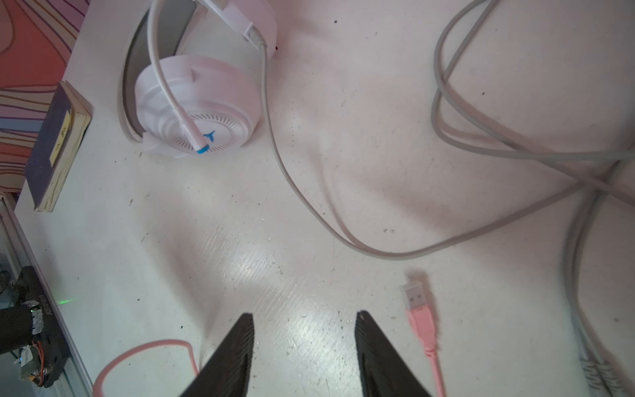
Project the centers of the white headphones @ <196, 103> and the USB plug @ <417, 306> onto the image's horizontal axis. Which end of the resulting interval, left or right, comes from the USB plug @ <417, 306>?
1) left
2) right
Answer: 2)
Turned upside down, would this picture show the white headphones @ <196, 103> on the gripper's right?
1) no
2) yes
Answer: 2)
